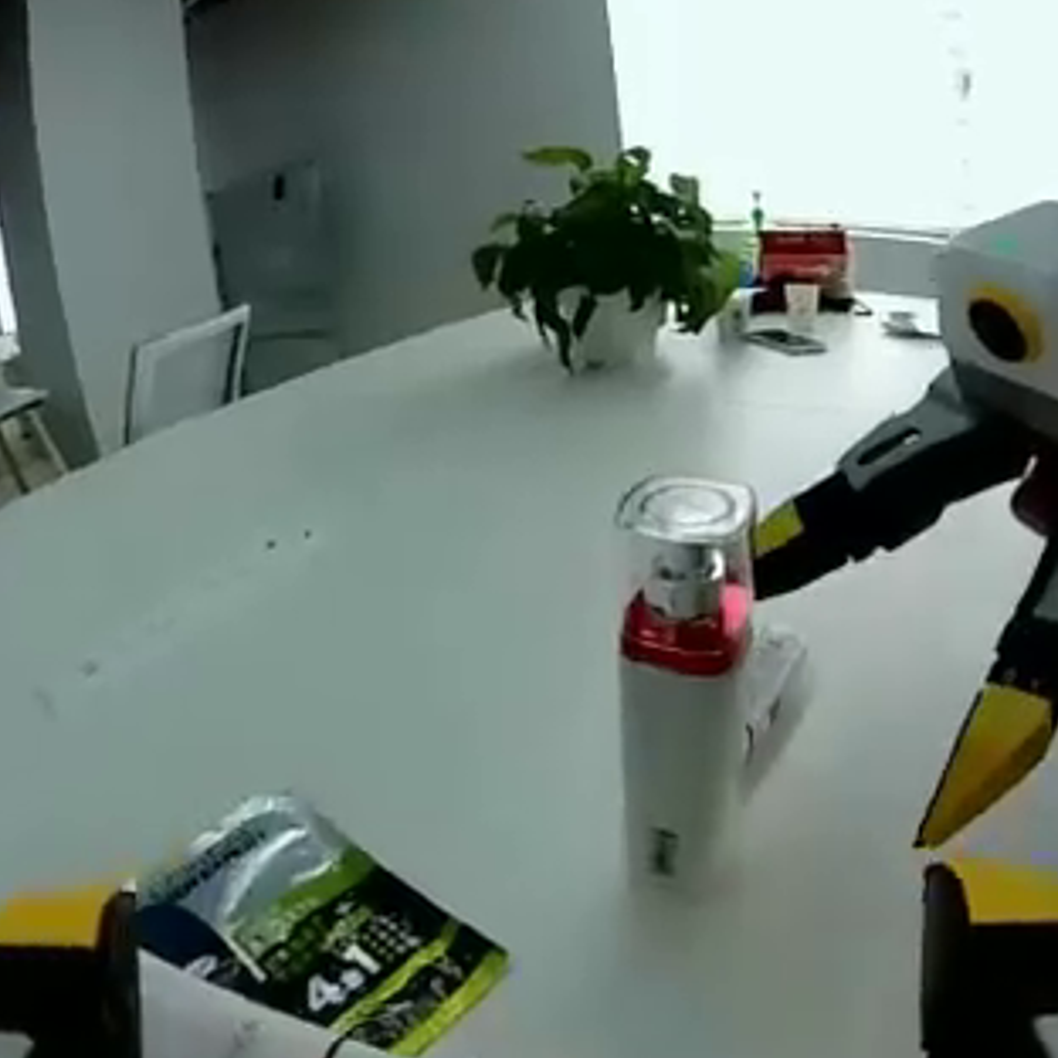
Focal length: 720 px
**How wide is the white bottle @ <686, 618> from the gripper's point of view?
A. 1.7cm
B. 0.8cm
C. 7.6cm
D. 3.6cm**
D.

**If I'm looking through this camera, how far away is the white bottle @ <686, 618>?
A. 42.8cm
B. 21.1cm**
B.

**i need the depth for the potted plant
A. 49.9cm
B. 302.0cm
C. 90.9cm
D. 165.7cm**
C.

